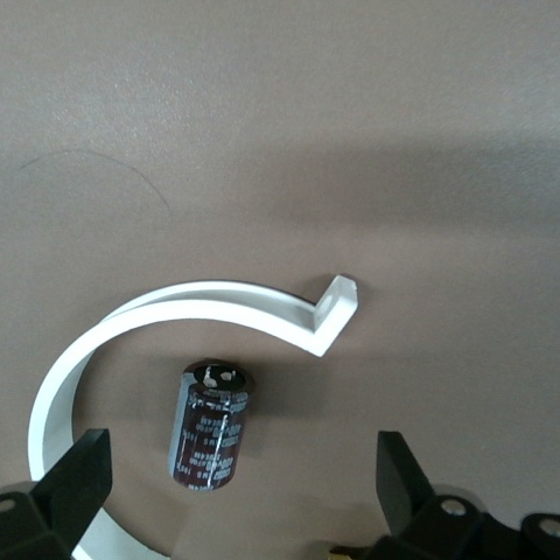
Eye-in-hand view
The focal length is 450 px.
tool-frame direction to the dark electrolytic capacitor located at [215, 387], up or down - up
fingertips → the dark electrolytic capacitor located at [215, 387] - 2.9 cm
